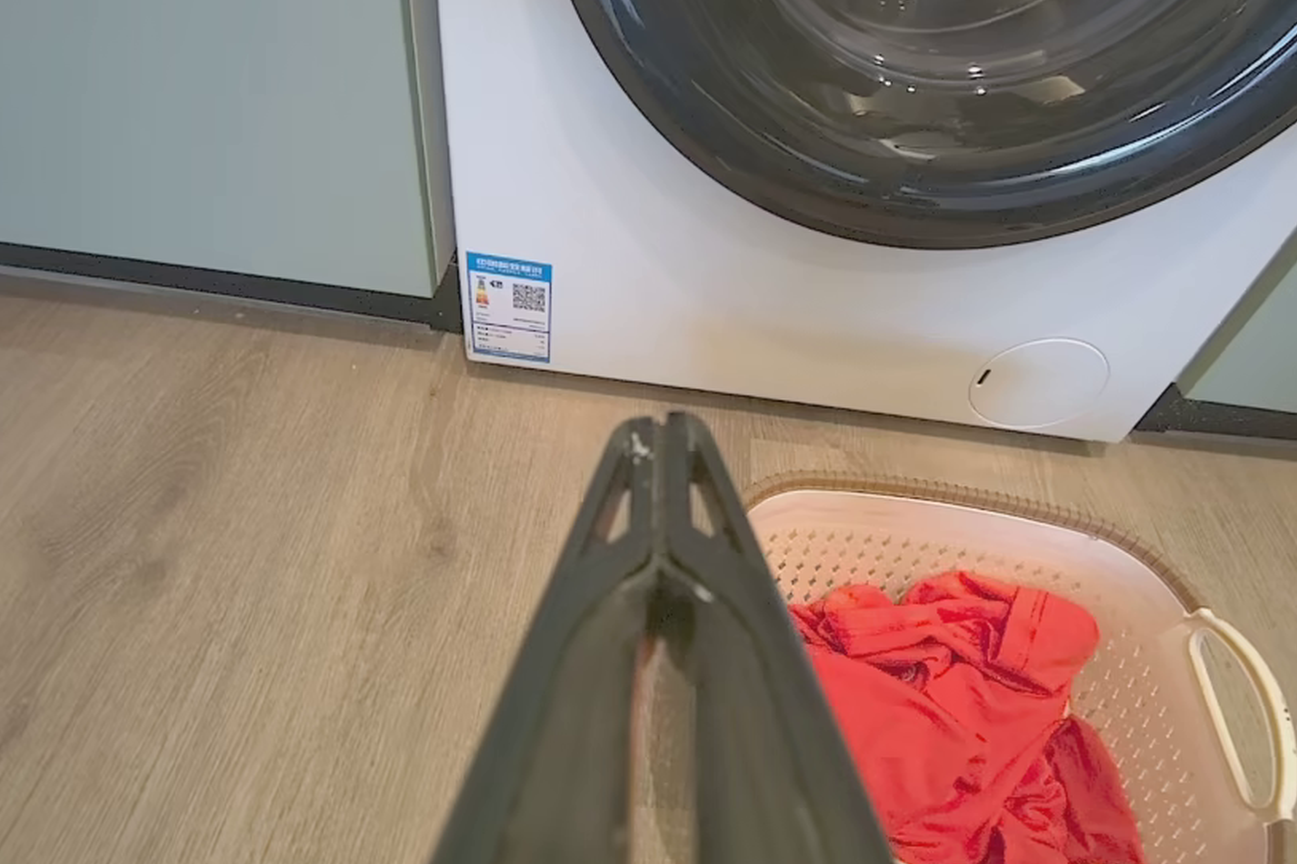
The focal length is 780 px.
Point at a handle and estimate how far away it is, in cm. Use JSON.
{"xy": [1277, 810], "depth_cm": 35.7}
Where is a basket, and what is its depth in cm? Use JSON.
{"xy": [872, 531], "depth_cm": 50.4}
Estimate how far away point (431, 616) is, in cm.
54.1
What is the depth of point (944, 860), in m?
0.42
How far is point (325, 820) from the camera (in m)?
0.44
